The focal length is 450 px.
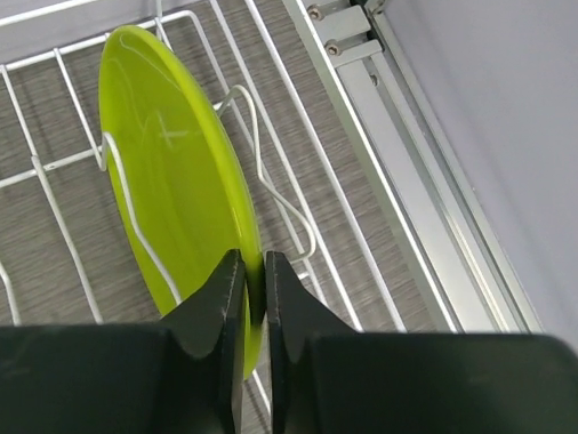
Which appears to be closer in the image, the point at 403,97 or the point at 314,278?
the point at 314,278

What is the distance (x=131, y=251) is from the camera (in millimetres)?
252

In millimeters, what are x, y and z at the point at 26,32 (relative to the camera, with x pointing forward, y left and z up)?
(236, 145, 102)

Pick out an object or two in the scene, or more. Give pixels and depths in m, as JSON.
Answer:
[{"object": "glossy lime plate", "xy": [177, 161], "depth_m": 0.179}]

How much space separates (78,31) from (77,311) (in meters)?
0.164

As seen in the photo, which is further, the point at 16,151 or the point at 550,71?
the point at 550,71

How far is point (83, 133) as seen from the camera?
0.833ft

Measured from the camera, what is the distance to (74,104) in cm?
25.2

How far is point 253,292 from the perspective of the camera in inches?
5.28

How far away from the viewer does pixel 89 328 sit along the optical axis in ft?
0.112

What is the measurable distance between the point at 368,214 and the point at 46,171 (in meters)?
0.196

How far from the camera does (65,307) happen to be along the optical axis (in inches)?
9.37

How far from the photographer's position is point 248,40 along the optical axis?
11.38 inches

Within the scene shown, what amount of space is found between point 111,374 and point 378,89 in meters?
0.320

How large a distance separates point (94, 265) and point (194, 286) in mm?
86

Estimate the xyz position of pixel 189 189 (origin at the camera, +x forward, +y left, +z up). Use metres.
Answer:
(0.178, 0.040, 0.011)

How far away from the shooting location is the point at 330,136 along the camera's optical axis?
29.4cm

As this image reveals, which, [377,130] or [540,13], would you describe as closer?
[540,13]
